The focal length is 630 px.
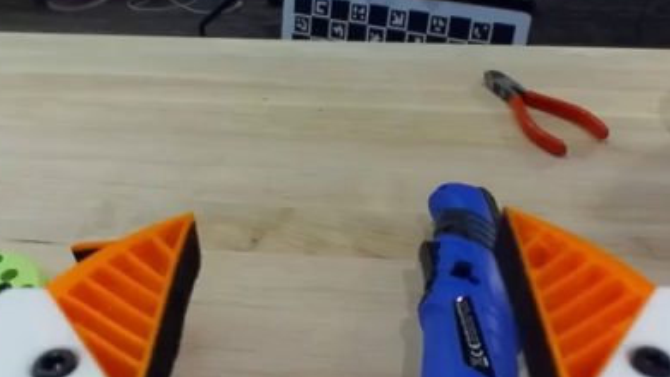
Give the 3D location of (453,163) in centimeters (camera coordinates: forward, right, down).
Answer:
(48.3, 9.1, -1.9)

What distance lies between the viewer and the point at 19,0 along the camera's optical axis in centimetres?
313.2

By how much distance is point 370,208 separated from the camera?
44.3 centimetres

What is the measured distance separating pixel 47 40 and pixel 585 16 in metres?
2.734

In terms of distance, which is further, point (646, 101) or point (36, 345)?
point (646, 101)

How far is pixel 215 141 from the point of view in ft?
1.674

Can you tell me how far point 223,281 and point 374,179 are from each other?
0.142 metres

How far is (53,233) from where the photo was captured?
1.399ft

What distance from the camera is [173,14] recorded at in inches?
120.43

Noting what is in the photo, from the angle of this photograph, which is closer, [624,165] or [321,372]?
[321,372]

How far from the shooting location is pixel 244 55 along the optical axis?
24.94 inches

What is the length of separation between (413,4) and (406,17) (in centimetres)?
3.7

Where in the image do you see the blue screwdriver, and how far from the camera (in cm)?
[473, 329], 30.2 cm

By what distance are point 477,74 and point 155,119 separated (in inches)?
11.76

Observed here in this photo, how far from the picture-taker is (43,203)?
1.482ft

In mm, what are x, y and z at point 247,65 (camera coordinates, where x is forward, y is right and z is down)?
(613, -85, -120)

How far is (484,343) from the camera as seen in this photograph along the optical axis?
0.971 ft

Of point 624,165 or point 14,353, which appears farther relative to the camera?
point 624,165
